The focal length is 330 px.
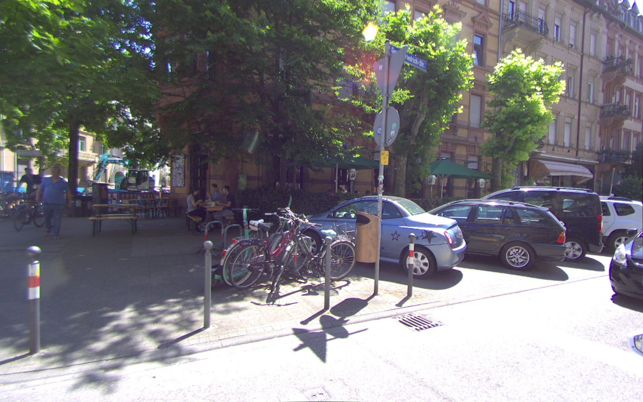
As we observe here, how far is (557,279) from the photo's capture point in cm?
639

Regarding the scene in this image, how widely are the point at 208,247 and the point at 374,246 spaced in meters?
4.23

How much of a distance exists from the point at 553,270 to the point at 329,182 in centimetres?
1003

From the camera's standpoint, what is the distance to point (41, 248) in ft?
22.9

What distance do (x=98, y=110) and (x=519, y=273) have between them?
1012 cm

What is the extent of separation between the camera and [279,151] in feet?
30.9

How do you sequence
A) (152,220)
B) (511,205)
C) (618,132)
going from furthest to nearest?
(618,132), (152,220), (511,205)

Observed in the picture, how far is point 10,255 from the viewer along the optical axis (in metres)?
6.28

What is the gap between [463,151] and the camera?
20.1 m

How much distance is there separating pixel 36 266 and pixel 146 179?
2768 cm

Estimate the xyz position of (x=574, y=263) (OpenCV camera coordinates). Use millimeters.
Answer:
(5983, 1380, 7878)

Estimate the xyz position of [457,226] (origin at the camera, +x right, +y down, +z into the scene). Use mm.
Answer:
(2569, 427, 6357)

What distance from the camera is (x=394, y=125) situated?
516 cm

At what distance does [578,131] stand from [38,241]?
33248 mm

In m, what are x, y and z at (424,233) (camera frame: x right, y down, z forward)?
(1.91, 0.56, 6.23)

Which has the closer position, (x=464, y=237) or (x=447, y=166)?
(x=464, y=237)

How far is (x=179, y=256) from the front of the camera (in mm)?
6587

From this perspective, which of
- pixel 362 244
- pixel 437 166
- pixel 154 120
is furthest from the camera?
pixel 437 166

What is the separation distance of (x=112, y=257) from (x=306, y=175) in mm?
9785

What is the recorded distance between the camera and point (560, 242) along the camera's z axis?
710cm

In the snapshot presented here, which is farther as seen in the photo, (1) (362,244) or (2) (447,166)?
(2) (447,166)

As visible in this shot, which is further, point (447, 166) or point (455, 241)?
point (447, 166)

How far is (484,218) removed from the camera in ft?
29.8
